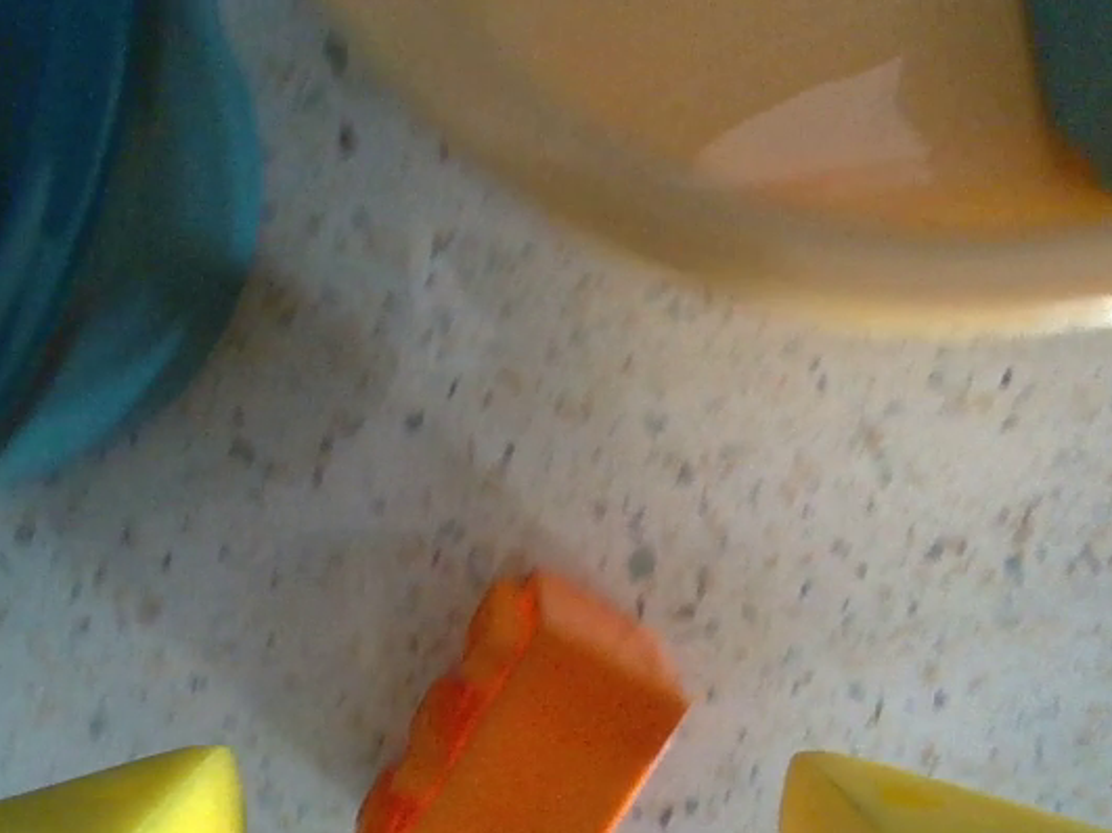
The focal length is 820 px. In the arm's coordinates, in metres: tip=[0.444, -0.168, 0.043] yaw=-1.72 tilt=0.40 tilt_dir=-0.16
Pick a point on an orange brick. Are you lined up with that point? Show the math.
Orange brick: pixel (532, 746)
Going straight down, the gripper lands at: (509, 789)
Gap right in the image ~ 0.003 m
Gap up in the image ~ 0.005 m
Image right, in the arm's axes = (cos(yaw), sin(yaw)) = (cos(-1.72), sin(-1.72)) = (-0.149, -0.989)
Image up, in the arm's axes = (-sin(yaw), cos(yaw)) = (0.989, -0.149)
Move = gap right * image right + gap up * image up = 0.003 * (-0.149, -0.989) + 0.005 * (0.989, -0.149) = (0.004, -0.004) m
Goal = tip + move = (0.444, -0.168) + (0.004, -0.004) = (0.448, -0.172) m
Distance to move = sqrt(0.004**2 + (-0.004)**2) = 0.006 m
Lined up (within 0.02 m)? 0.006 < 0.02, so yes
